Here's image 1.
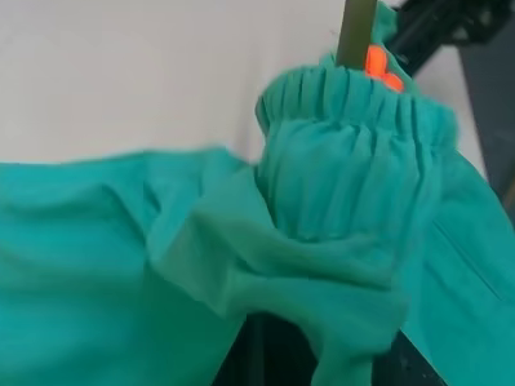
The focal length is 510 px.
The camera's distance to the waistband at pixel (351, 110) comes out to 8.2 centimeters.
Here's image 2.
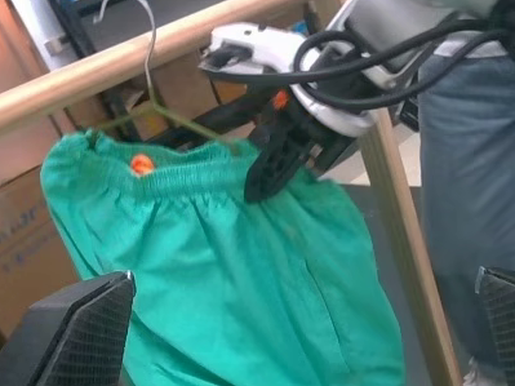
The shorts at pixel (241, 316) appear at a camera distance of 42.0 centimeters.
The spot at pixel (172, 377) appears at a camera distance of 40.9 centimeters.
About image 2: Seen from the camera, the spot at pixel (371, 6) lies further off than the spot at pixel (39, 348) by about 22.1 centimeters.
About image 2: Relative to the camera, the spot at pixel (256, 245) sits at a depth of 41.7 centimeters.
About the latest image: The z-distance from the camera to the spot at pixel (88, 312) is 8.1 centimeters.
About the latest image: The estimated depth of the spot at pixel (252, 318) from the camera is 41.9 centimeters.
